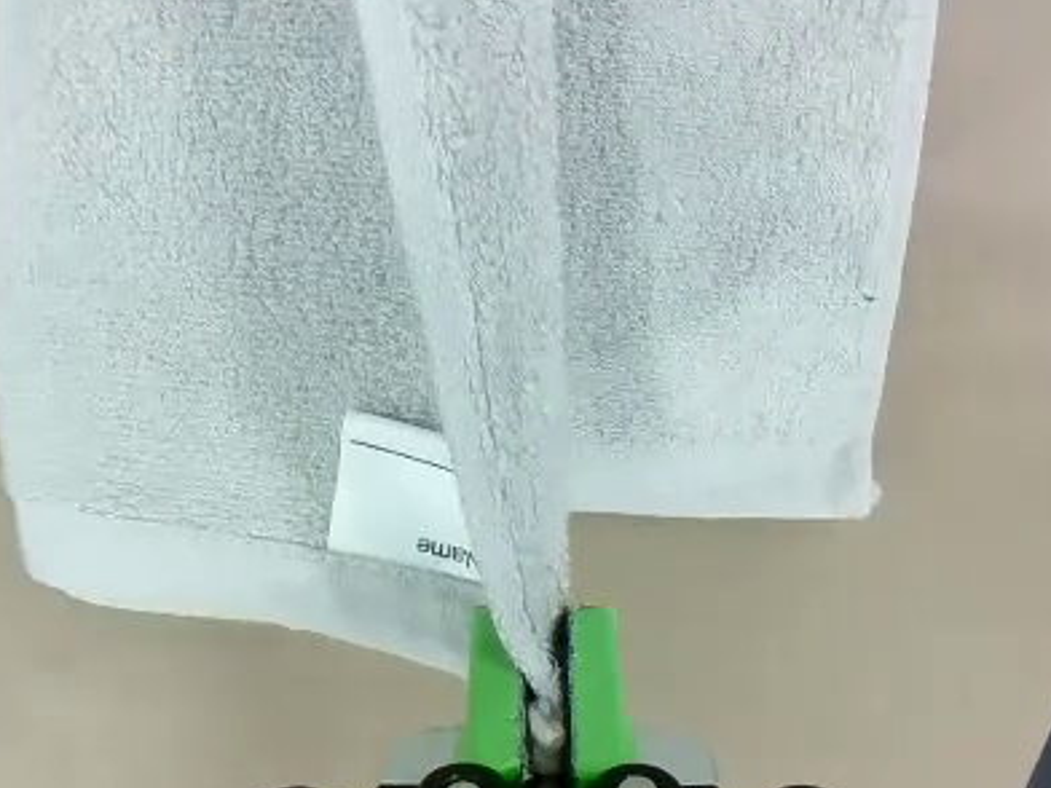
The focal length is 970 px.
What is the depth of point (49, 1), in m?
0.173
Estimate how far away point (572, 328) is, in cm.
21.0
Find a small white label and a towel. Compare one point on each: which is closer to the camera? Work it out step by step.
Small white label: pixel (392, 507), depth ≈ 21.7 cm
Towel: pixel (470, 108), depth ≈ 14.6 cm
Comparison: 14.6 < 21.7
Closer: towel
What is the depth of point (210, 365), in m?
0.206
